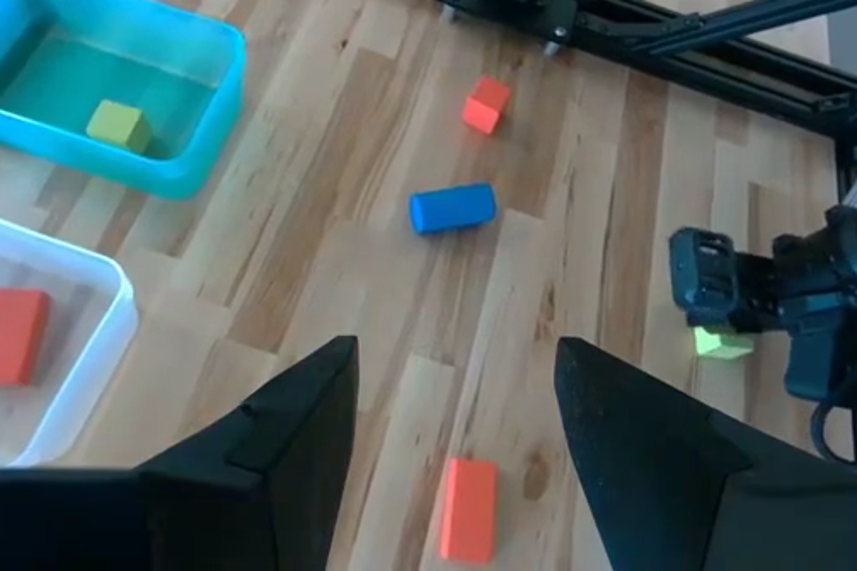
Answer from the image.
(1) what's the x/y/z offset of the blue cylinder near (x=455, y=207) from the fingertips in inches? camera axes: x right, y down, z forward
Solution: (0.8, -2.6, 12.3)
